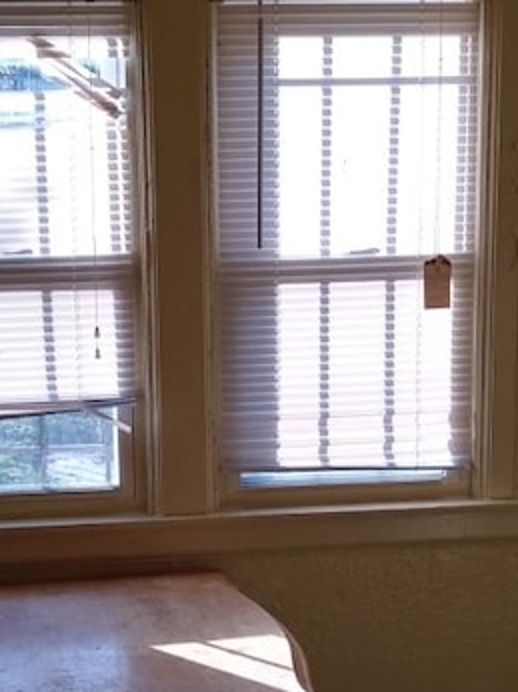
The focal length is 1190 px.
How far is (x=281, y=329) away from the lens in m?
2.82

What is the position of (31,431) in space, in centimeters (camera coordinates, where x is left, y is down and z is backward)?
(54, 20, -276)

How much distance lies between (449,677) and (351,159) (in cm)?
128

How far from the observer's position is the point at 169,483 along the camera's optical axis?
2.77m

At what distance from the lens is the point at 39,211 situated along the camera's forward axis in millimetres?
2702

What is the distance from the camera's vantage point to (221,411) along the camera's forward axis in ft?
9.21

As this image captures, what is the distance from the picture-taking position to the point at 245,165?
278cm

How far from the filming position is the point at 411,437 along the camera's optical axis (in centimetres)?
288

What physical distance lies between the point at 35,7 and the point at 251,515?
49.1 inches

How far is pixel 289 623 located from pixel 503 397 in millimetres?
748

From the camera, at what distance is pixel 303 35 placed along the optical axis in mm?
2773

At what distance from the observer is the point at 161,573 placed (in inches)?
109

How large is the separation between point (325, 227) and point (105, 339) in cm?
57

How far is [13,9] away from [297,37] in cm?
64

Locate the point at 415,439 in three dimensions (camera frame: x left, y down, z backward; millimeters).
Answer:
(-376, 227, -2882)

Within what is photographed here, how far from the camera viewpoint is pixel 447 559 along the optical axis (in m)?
2.90

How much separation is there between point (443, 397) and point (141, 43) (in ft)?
3.55

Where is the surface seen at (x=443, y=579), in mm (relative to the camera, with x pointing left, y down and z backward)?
(-451, 573, -2897)
